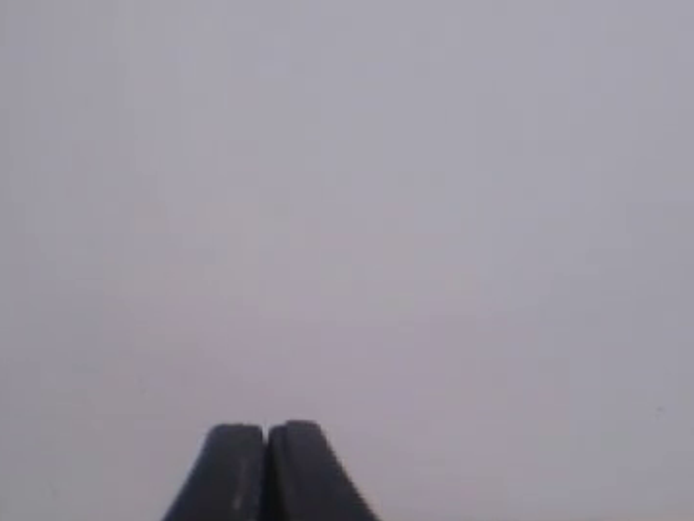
The depth of the point at (210, 430) is 75.2 centimeters.
The point at (43, 49) is at a depth of 67.3 centimeters.
By my estimate, the point at (14, 273) is 72.6 centimeters from the camera.
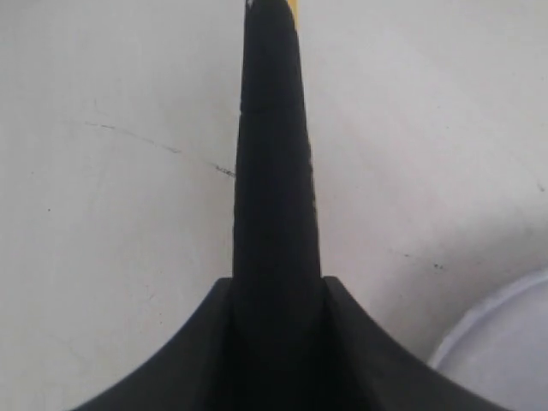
The depth of the point at (362, 223) is 20.7 centimeters.
The black handle at (275, 170) is at a depth of 10.2 centimeters.
By my estimate, the point at (431, 265) is 18.4 centimeters from the camera.
